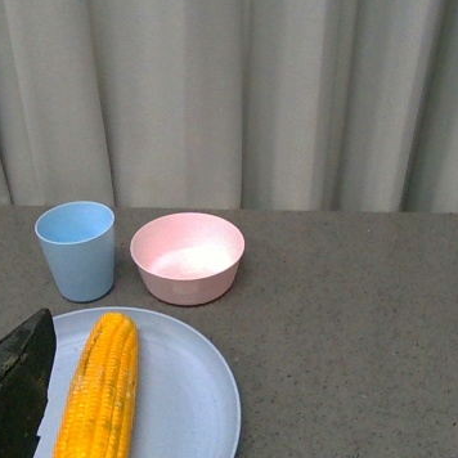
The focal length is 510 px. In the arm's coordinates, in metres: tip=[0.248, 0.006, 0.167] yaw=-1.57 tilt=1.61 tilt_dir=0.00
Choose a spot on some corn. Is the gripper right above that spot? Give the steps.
Corn: pixel (91, 450)
Spot straight below the gripper: below the image
Error right in the image ≈ -0.093 m
Error up in the image ≈ 0.138 m
Image right, in the arm's axes = (cos(yaw), sin(yaw)) = (cos(-1.57), sin(-1.57)) = (0.001, -1.000)
Image up, in the arm's axes = (-sin(yaw), cos(yaw)) = (1.000, 0.001)
Move = error right × image right + error up × image up = -0.093 × (0.001, -1.000) + 0.138 × (1.000, 0.001) = (0.138, 0.093) m
Goal = tip + move = (0.248, 0.006) + (0.138, 0.093) = (0.386, 0.099) m
Distance to move = √(0.138² + 0.093²) = 0.166 m
Lined up (within 0.02 m)? 0.166 ≥ 0.02, so no
